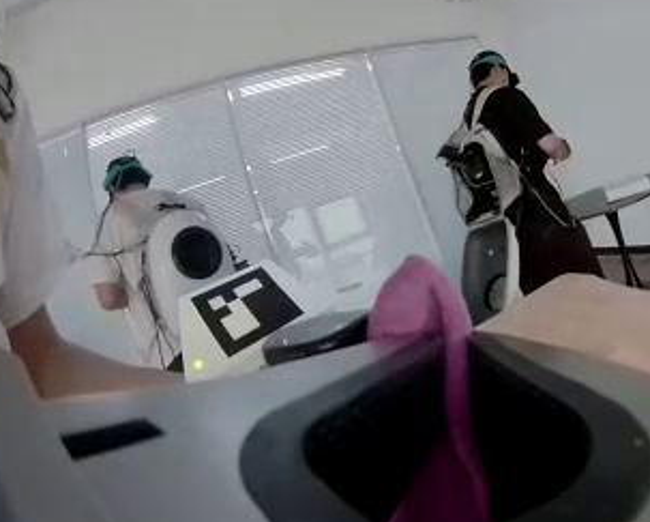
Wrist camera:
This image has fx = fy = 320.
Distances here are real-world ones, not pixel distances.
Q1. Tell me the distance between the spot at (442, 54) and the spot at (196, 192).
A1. 2.16 m

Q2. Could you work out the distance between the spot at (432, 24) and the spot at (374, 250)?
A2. 1.95 m

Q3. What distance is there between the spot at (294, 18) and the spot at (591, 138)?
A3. 2.48 m

